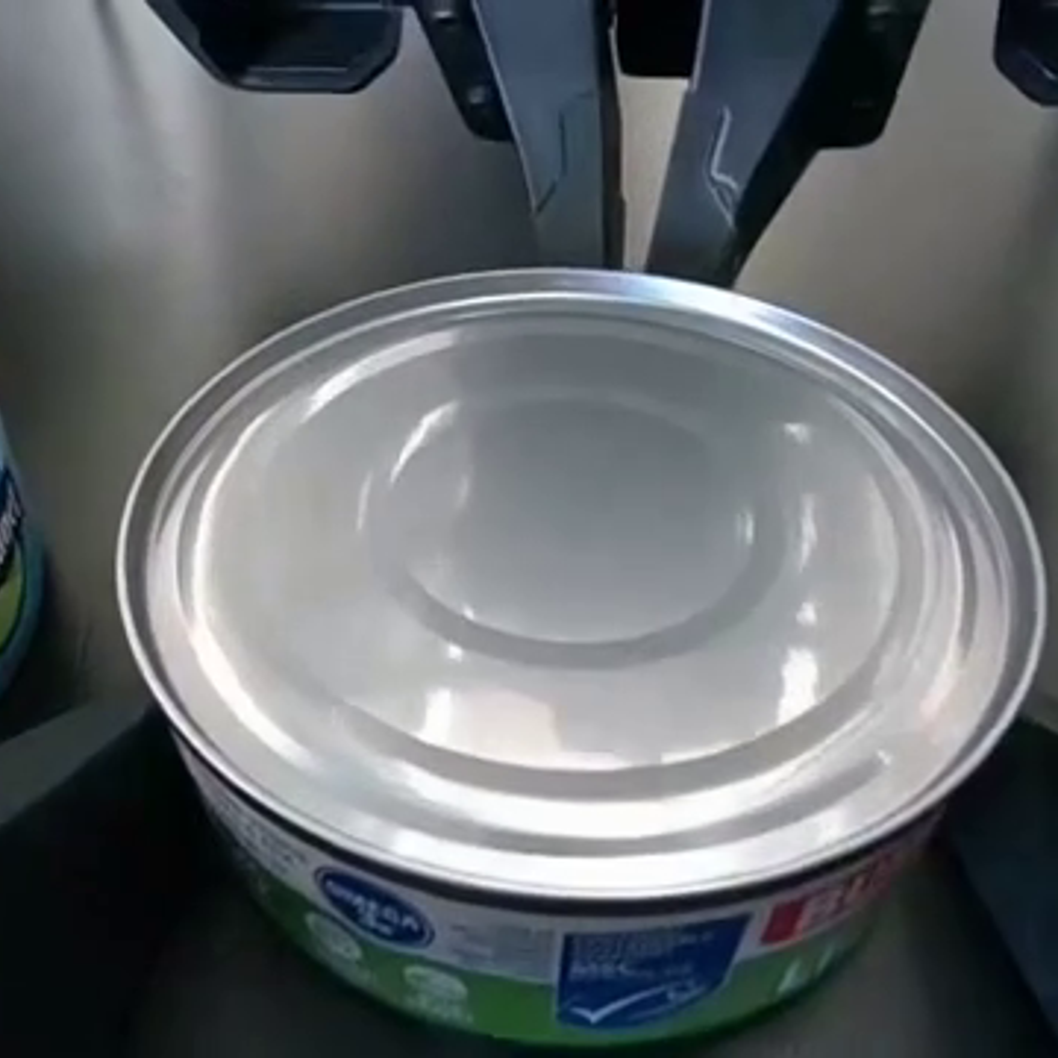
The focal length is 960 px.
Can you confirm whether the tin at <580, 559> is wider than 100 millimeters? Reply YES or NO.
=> NO
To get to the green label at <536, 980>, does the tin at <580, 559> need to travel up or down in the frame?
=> Down
